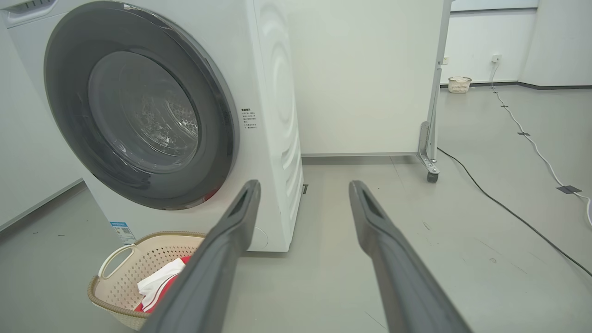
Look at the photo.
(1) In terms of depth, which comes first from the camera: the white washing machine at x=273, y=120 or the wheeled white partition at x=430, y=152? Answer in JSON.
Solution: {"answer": "white washing machine"}
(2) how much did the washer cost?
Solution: i can't tell the washer's price from a photo.
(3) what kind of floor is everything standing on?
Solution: a smooth grey floor
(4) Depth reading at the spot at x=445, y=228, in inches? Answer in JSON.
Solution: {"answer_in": 30.2}
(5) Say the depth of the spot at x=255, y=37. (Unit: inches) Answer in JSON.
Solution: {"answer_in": 17.9}
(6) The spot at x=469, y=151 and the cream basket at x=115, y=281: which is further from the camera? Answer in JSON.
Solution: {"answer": "spot at x=469, y=151"}
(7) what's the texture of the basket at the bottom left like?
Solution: its sides are dotted with lots of small holes.
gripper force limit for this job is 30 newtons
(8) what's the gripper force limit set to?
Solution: 30 newtons
